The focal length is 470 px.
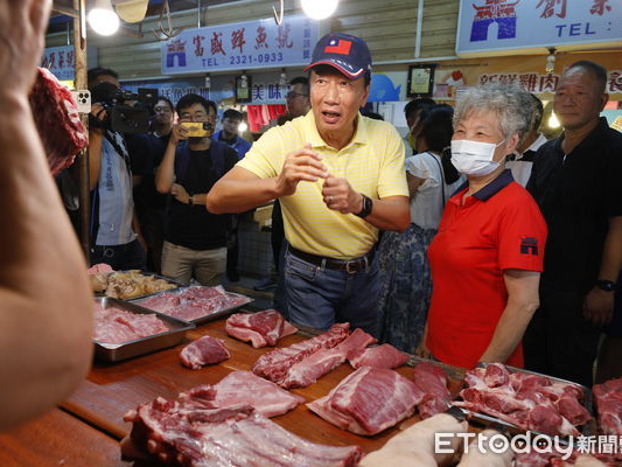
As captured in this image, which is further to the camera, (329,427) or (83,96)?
(83,96)

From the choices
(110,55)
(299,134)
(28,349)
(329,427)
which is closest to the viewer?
(28,349)

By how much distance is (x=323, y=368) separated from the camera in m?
2.12

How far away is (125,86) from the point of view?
11.6 m

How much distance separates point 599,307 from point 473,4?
5.01 metres

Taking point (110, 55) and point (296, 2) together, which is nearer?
point (296, 2)

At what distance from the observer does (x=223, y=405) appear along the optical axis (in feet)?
5.75

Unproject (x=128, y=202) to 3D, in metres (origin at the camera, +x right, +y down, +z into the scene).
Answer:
(-1.77, -0.30, 4.51)

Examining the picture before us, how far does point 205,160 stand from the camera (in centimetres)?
507

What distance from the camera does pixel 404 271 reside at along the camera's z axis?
4.49m

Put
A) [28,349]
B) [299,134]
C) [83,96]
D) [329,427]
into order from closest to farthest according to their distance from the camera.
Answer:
[28,349] < [329,427] < [83,96] < [299,134]

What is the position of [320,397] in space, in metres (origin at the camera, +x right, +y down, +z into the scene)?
(0.04, 0.67, 1.91)

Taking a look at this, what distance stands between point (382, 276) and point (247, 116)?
6.49 m

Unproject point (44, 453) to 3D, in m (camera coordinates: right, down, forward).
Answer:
(-0.84, 0.69, 1.45)

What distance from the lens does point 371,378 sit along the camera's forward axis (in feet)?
6.30

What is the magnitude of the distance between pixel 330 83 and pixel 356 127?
381 mm

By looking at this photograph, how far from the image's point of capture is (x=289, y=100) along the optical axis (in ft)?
19.0

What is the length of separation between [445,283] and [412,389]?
923 mm

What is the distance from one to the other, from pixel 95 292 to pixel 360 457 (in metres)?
2.16

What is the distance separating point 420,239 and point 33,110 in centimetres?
353

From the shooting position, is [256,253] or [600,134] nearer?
[600,134]

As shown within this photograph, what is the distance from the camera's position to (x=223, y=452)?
1419 mm

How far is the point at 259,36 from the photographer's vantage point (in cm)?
885
